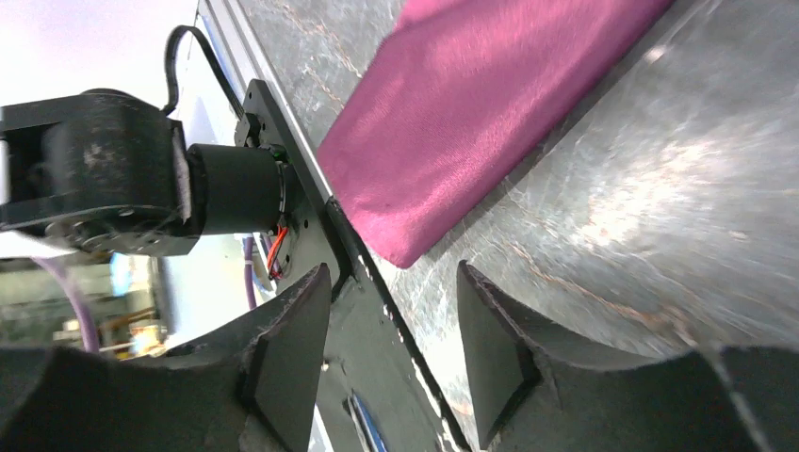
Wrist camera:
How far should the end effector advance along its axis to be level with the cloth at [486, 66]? 0.056 meters.
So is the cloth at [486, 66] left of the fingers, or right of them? Pretty sure it's right.
